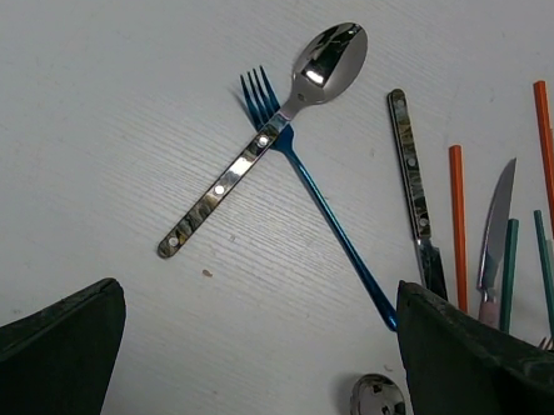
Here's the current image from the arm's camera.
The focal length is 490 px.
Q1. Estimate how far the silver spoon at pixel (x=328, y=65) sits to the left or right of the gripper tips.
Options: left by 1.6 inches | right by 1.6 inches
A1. right by 1.6 inches

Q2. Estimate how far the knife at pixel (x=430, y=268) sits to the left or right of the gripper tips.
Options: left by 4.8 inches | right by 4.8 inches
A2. right by 4.8 inches

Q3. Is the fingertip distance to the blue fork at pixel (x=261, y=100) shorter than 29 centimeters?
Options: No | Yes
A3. Yes

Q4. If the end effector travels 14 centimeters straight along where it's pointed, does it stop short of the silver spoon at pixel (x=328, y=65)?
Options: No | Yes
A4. Yes

